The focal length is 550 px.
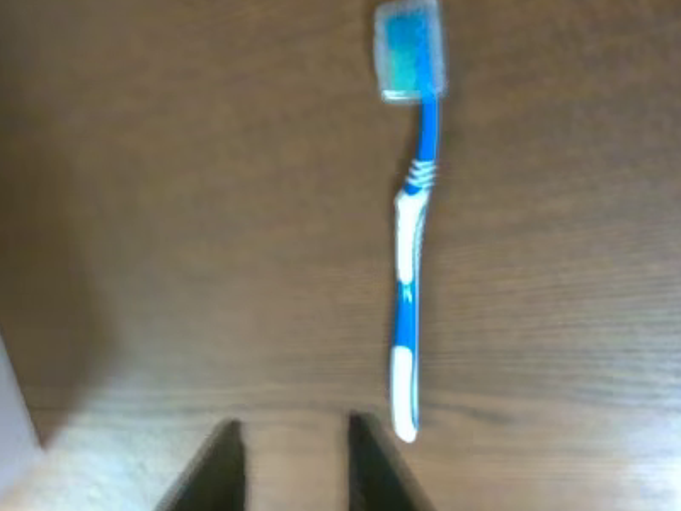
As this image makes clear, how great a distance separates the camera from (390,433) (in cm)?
27.7

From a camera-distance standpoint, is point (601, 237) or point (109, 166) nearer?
point (601, 237)

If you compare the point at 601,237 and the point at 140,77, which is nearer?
the point at 601,237

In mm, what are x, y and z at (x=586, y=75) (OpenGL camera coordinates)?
(89, 66, -211)

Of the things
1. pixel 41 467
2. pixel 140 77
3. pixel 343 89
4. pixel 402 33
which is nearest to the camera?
pixel 402 33

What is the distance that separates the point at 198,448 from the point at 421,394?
138 mm

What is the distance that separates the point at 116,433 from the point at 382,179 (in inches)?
9.11

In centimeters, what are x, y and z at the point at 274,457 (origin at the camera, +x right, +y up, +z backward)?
(-3.6, -11.0, -30.2)

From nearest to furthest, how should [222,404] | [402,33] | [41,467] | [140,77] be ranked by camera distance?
[402,33], [140,77], [222,404], [41,467]

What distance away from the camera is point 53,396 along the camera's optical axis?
0.34 m

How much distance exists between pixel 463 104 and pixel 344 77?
50 mm

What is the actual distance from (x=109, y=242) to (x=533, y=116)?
21.8cm

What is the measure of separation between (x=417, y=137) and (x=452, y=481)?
16.5cm

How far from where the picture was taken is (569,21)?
0.678 ft

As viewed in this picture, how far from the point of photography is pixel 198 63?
0.25 meters

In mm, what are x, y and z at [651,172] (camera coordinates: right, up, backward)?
(113, 30, -214)

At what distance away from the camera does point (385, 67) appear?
0.23m

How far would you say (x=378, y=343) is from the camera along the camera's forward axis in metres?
0.27

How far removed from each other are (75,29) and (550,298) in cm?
25.6

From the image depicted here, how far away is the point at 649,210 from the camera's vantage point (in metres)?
0.22

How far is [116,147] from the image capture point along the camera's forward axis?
10.80 inches

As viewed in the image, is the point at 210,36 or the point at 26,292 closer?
the point at 210,36

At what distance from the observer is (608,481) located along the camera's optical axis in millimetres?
253
